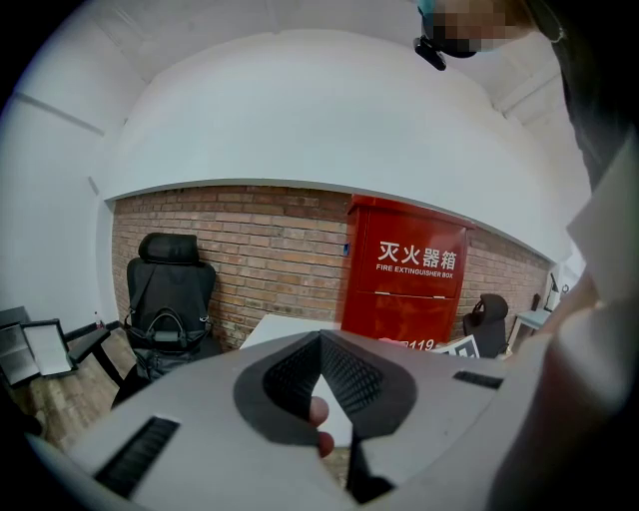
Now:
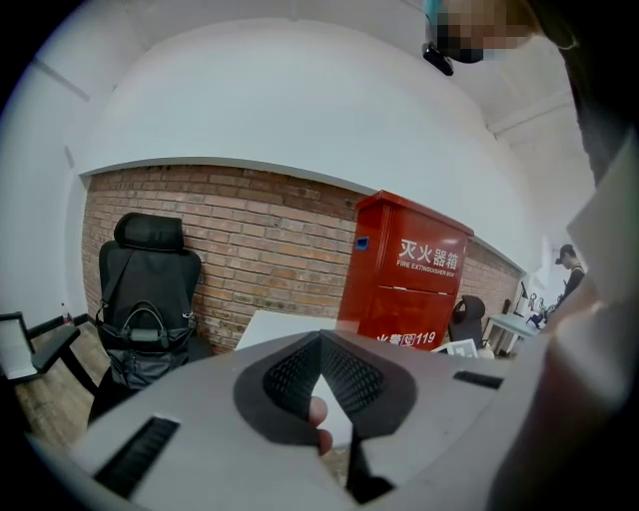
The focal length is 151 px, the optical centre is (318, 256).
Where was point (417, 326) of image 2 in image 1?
[409, 333]
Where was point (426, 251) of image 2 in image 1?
[413, 251]
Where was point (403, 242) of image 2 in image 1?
[383, 244]
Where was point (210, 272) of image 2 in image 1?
[224, 281]
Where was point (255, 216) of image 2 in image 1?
[259, 227]
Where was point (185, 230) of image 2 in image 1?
[200, 244]
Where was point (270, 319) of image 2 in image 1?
[275, 322]
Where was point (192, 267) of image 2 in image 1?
[207, 277]
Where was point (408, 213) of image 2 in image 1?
[388, 213]
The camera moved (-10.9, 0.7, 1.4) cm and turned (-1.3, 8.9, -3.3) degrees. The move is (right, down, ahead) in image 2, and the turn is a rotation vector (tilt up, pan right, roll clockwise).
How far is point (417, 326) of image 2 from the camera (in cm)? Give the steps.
In image 1: (409, 333)
Lens distortion: too large to triangulate
Depth by eye ≈ 36.2 cm
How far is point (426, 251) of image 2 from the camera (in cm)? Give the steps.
In image 1: (413, 251)
Lens distortion: too large to triangulate
Depth by eye ≈ 34.5 cm
